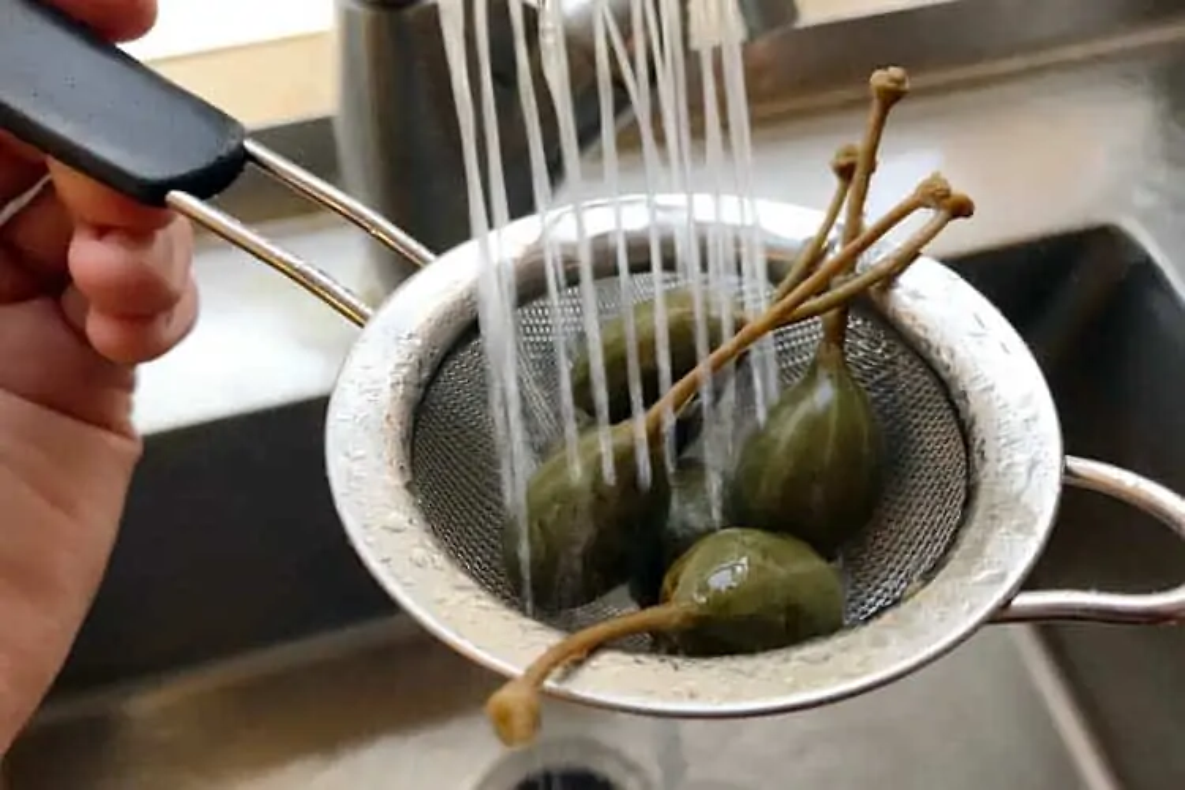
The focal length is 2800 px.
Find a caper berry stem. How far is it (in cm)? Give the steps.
Position in the image: (792, 300)
Opposite edges: (647, 421), (944, 180)
Size in pixels = sqrt((944 - 647)^2 + (421 - 180)^2) = 382 px
Physical size ≈ 4.8 cm
Distance from the camera = focal length * physical size / size in pixels = 2800 * 4.8 / 382 = 35.2 cm
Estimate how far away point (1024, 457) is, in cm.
35.5
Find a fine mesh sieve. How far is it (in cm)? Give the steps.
Position in the image: (871, 364)
Opposite edges: (416, 435), (966, 463)
Size in pixels = sqrt((966 - 416)^2 + (463 - 435)^2) = 551 px
Physical size ≈ 7.4 cm
Distance from the camera = focal length * physical size / size in pixels = 2800 * 7.4 / 551 = 37.6 cm
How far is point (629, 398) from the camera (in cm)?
37.5
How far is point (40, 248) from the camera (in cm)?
40.7
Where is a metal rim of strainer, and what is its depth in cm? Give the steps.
Position in the image: (724, 681)
Opposite edges: (326, 447), (1053, 498)
Size in pixels = sqrt((1053 - 326)^2 + (498 - 447)^2) = 729 px
Physical size ≈ 9.1 cm
Distance from the camera = focal length * physical size / size in pixels = 2800 * 9.1 / 729 = 35.0 cm
